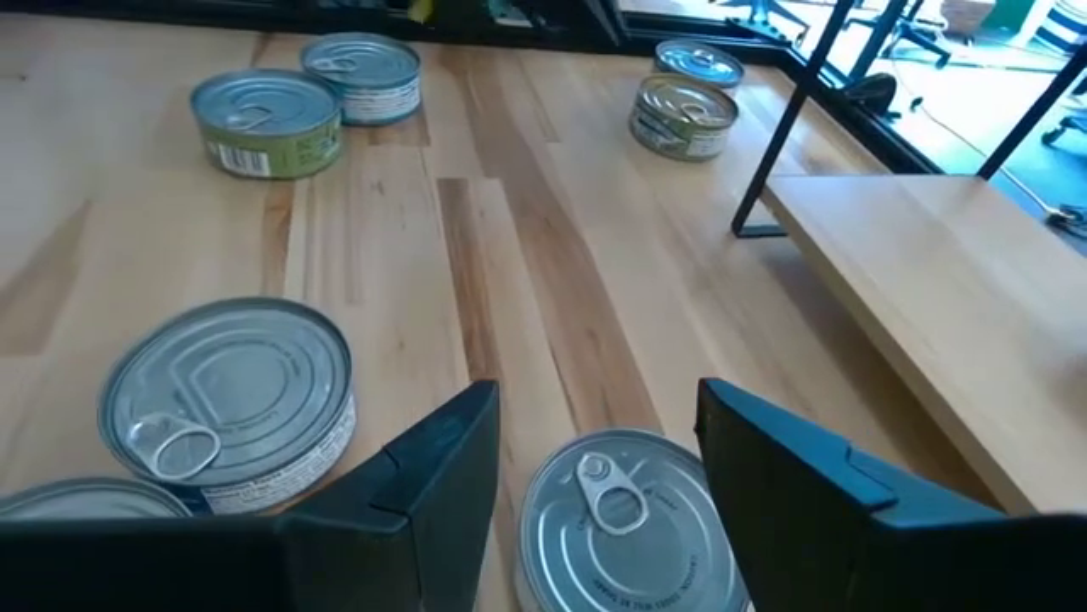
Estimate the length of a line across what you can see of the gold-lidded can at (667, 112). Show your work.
True span ≈ 7.6 cm
Edge pixels: (636, 100), (724, 135)
Span in the image = √((724 − 636)² + (135 − 100)²) = 95 px
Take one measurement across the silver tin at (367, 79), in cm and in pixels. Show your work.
True span ≈ 6.6 cm
Edge pixels: (323, 79), (418, 79)
Span in the image = 418 − 323 = 95 px
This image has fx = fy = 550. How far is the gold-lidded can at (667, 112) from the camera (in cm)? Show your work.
Distance = focal length × true span / span in the image = 550 × 7.6 / 95 = 44.0 cm
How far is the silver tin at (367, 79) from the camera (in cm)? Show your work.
Distance = focal length × true span / span in the image = 550 × 6.6 / 95 = 38.2 cm
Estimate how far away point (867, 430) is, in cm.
28.7
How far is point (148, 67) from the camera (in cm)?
40.9
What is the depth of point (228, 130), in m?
0.32
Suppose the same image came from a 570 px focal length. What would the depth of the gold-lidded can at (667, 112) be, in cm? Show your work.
Distance = focal length × true span / span in the image = 570 × 7.6 / 95 = 45.6 cm
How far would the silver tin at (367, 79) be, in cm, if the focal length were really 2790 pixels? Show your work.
Distance = focal length × true span / span in the image = 2790 × 6.6 / 95 = 193.8 cm
